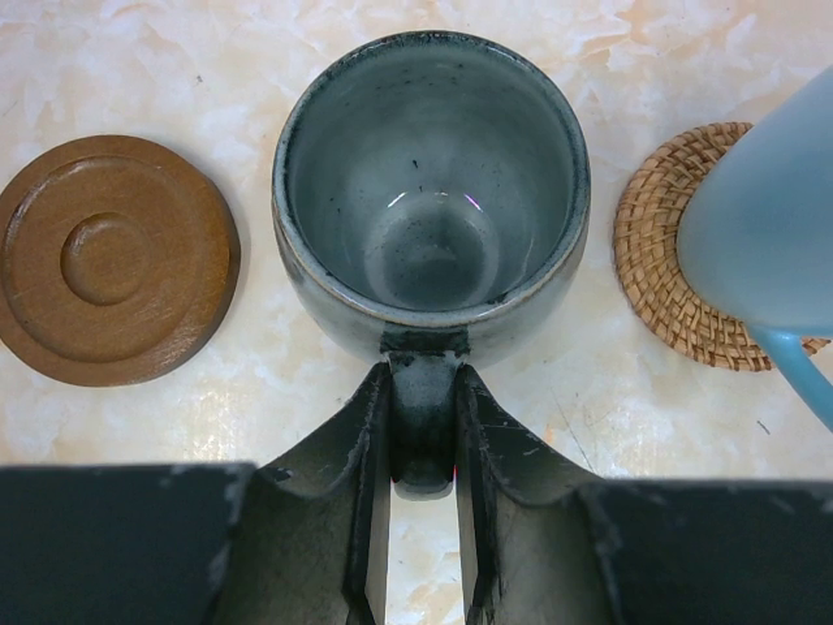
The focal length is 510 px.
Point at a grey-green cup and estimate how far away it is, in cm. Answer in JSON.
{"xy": [432, 175], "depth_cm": 16.6}
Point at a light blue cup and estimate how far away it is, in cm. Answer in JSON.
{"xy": [756, 228], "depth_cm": 14.7}
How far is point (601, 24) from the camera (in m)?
0.229
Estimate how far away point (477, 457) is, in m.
0.086
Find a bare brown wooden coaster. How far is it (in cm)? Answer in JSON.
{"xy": [120, 246], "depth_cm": 22.0}
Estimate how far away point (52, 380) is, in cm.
22.2
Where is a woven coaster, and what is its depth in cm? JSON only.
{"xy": [698, 331], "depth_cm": 21.1}
